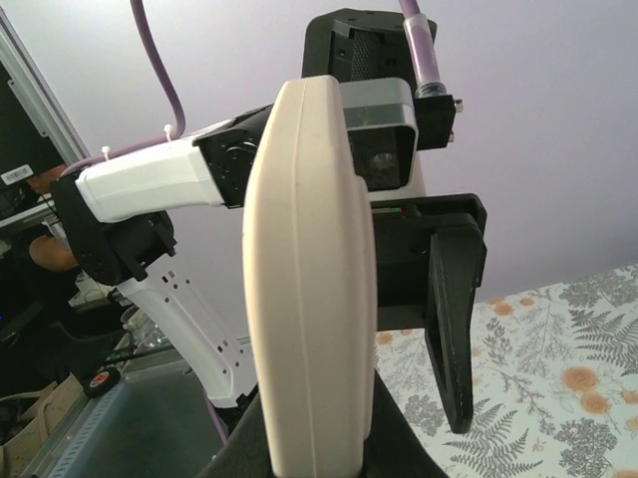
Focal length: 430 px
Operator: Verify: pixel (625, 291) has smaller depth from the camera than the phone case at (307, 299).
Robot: No
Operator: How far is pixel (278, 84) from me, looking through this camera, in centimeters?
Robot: Its depth is about 66.8 cm.
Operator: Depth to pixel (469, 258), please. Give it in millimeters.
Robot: Roughly 175 mm.
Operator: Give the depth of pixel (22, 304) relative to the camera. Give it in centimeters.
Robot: 307.2 cm.
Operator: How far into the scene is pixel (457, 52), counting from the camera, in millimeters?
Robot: Looks like 626 mm.
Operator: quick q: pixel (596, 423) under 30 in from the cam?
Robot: Yes
